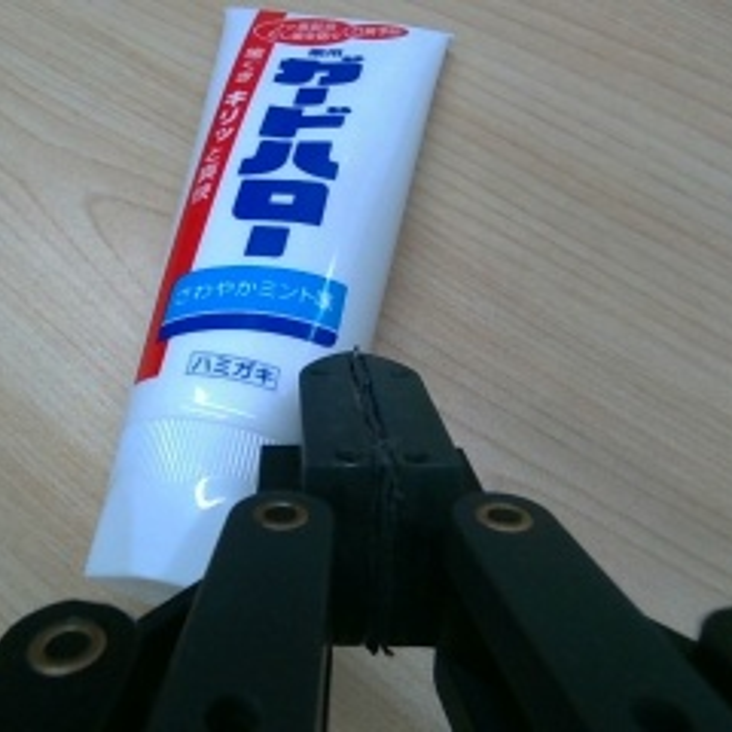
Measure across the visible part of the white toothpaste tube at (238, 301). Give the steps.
Real span ≈ 4.1 cm
Edges: (161, 282), (371, 336)
Apparent span = √((371 − 161)² + (336 − 282)²) = 217 px
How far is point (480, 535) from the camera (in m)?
0.067
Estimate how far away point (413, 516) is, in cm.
7.6
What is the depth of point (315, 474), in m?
0.076
